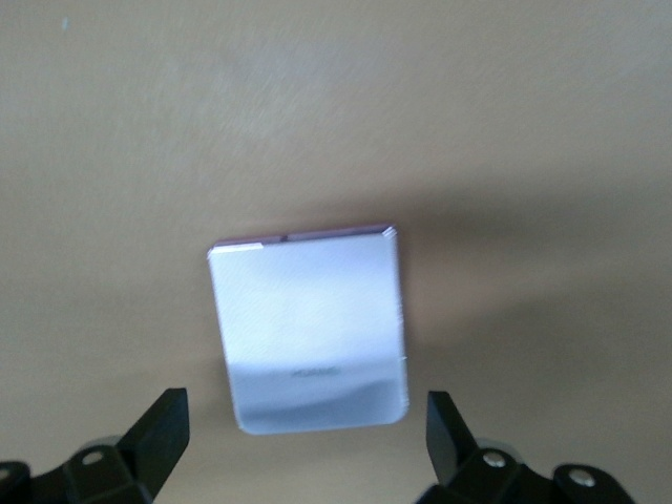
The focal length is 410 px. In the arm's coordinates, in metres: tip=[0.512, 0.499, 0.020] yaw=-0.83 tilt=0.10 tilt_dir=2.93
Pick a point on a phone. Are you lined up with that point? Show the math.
Phone: pixel (309, 301)
Going straight down, the gripper lands at: (315, 389)
Error right in the image ≈ -0.001 m
Error up in the image ≈ 0.039 m
Image right, in the arm's axes = (cos(yaw), sin(yaw)) = (cos(-0.83), sin(-0.83)) = (0.675, -0.738)
Image up, in the arm's axes = (-sin(yaw), cos(yaw)) = (0.738, 0.675)
Move = error right × image right + error up × image up = -0.001 × (0.675, -0.738) + 0.039 × (0.738, 0.675) = (0.028, 0.027) m
Target = tip + move = (0.512, 0.499) + (0.028, 0.027) = (0.540, 0.526) m
Distance to move = √(0.028² + 0.027²) = 0.039 m
Lined up (within 0.02 m)? 0.039 ≥ 0.02, so no
